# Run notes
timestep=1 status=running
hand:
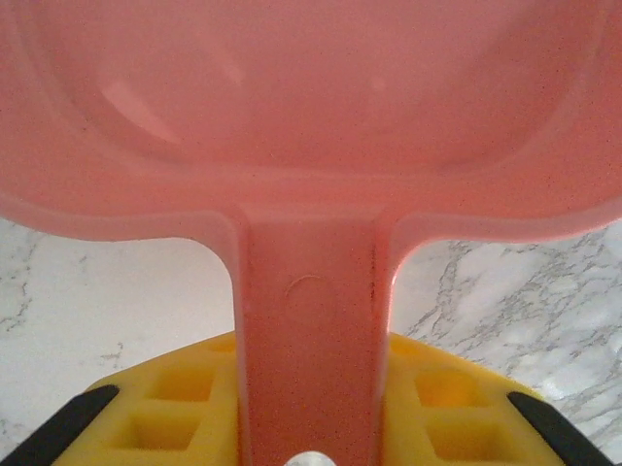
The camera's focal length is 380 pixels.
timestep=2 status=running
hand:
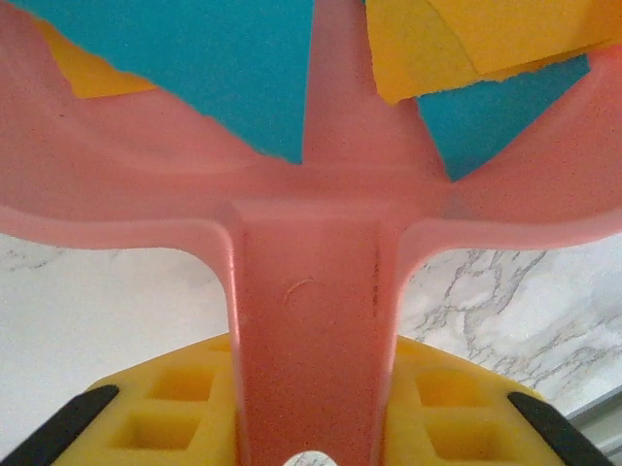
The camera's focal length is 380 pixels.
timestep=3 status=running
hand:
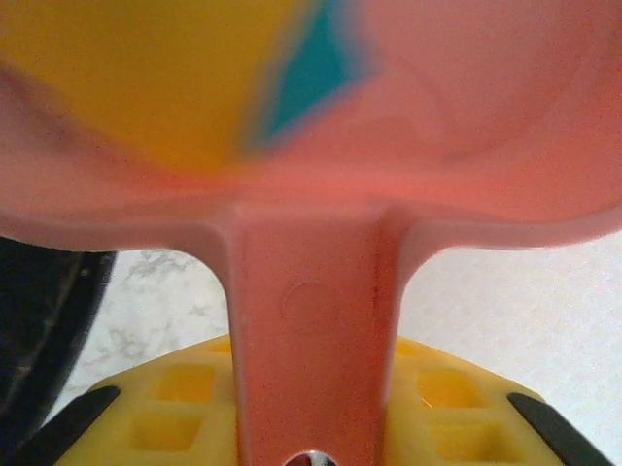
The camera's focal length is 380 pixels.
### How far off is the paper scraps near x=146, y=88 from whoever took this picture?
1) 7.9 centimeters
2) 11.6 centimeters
1

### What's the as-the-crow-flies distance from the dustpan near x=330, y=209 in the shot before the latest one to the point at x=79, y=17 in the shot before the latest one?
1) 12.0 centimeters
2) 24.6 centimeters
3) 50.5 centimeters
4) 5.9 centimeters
4

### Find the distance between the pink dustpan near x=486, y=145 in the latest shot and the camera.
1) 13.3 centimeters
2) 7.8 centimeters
2

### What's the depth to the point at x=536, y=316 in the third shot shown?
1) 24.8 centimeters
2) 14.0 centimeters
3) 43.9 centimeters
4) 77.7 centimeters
4

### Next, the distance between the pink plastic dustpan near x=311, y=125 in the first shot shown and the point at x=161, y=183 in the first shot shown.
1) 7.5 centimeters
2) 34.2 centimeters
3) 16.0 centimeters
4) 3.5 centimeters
4

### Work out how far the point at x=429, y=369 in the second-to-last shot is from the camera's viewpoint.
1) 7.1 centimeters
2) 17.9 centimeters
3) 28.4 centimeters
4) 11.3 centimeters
1

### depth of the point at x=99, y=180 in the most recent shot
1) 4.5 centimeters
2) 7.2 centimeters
2

